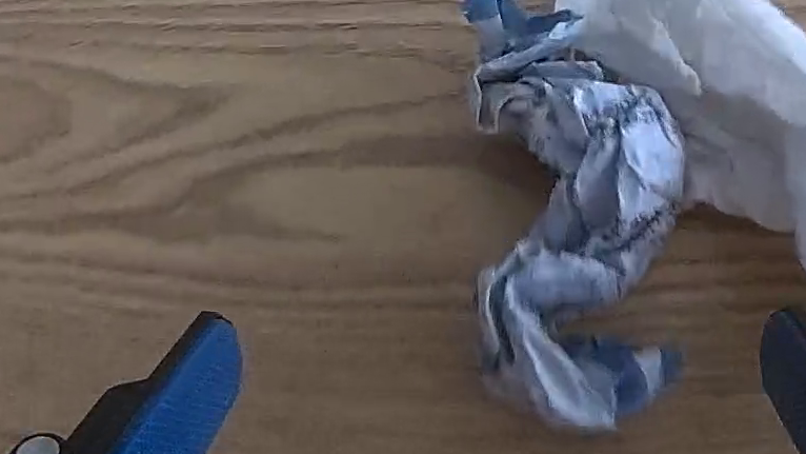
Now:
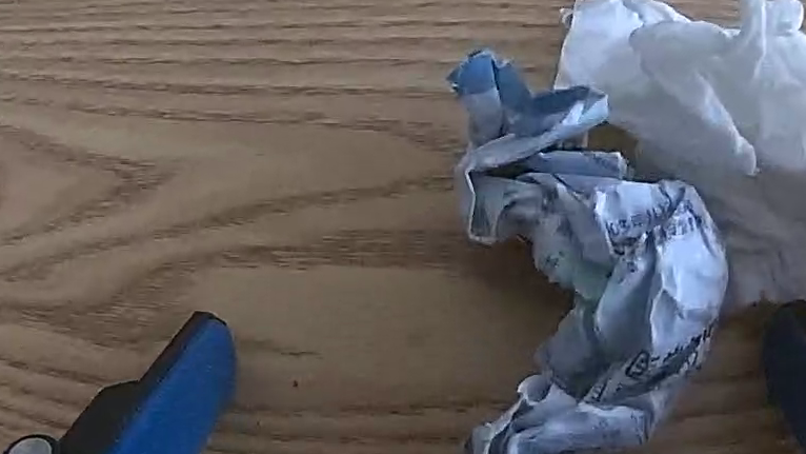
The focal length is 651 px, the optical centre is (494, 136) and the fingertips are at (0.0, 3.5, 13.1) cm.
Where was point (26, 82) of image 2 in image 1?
[92, 28]
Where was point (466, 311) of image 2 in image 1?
[478, 198]
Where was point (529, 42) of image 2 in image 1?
out of view
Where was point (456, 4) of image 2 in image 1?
out of view
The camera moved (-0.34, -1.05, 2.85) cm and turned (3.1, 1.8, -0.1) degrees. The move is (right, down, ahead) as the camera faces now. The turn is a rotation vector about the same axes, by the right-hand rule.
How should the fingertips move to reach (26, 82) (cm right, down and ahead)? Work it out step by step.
In image 1: (92, 28)
Lens distortion: too large to triangulate
Depth ≈ 15.3 cm
Right of the camera ≈ -13.6 cm
Down from the camera ≈ -1.6 cm
From the fingertips = (right, down, depth) - fingertips = (-13.6, -1.6, 15.3) - (0.0, 3.5, 13.1) = (-13.6, -5.1, 2.2) cm
Is that point where the fingertips would close? no
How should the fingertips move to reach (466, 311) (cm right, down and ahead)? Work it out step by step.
In image 1: (478, 198)
Lens distortion: small
Corrected for the turn = (478, 198) rotated by (-3.1, -1.8, 0.1) degrees = (457, 234)
Disparity in y = 234 - 311 = -77 px
Pixels from centre = 234 - 136 = 98 px
Depth = (focal length * move down - pixels from centre * move ahead) / disparity = (651 * (-1.05) - 98 * 2.85) / (-77) = (-683.55 - 279.3) / (-77) = -962.85 / (-77) = 12.5 cm
Right of the camera ≈ -0.6 cm
Down from the camera ≈ 3.5 cm
From the fingertips = (right, down, depth) - fingertips = (-0.6, 3.5, 12.5) - (0.0, 3.5, 13.1) = (-0.6, 0.0, -0.6) cm
Is that point where the fingertips would close? yes
